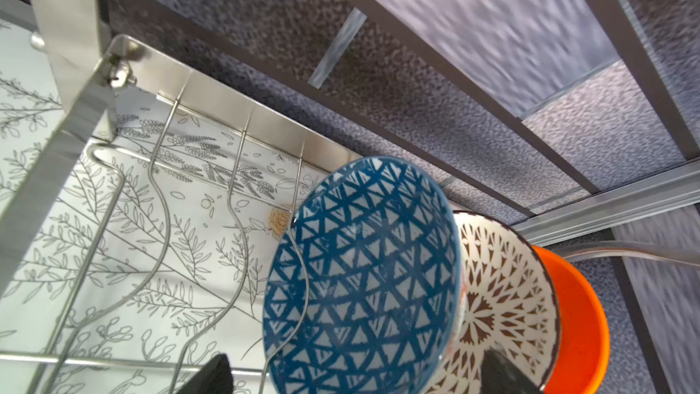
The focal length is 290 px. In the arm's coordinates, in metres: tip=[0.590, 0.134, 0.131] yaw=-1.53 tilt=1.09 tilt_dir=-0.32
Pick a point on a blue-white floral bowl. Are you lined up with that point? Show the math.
Blue-white floral bowl: pixel (375, 229)
Spot straight below the gripper: (282, 372)
Offset right in the image ≈ 0.040 m
Offset up in the image ≈ 0.073 m
Image right, in the arm's axes = (cos(yaw), sin(yaw)) = (cos(-1.53), sin(-1.53)) = (0.041, -0.999)
Image up, in the arm's axes = (-sin(yaw), cos(yaw)) = (0.999, 0.041)
Move = offset right · image right + offset up · image up = 0.040 · (0.041, -0.999) + 0.073 · (0.999, 0.041) = (0.075, -0.037) m
New position = tip + move = (0.590, 0.134) + (0.075, -0.037) = (0.665, 0.097) m
Length of the move = √(0.075² + (-0.037)²) = 0.084 m
Lined up (within 0.02 m)? 0.084 ≥ 0.02, so no
